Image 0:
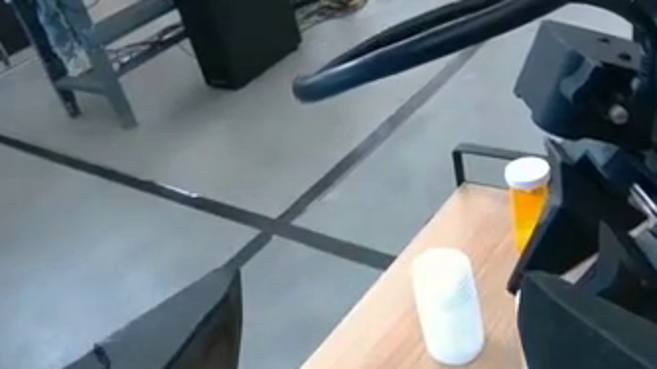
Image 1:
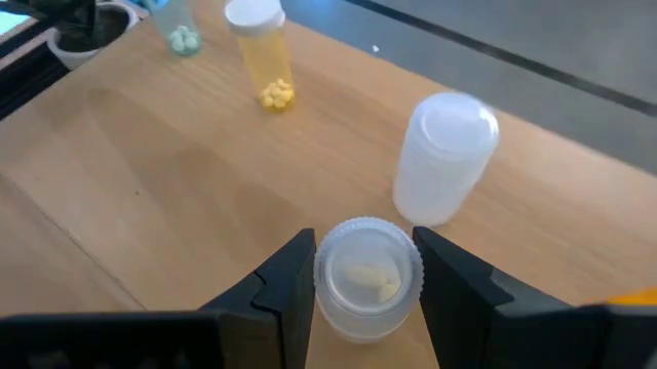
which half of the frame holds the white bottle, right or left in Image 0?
right

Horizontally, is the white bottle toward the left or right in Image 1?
right

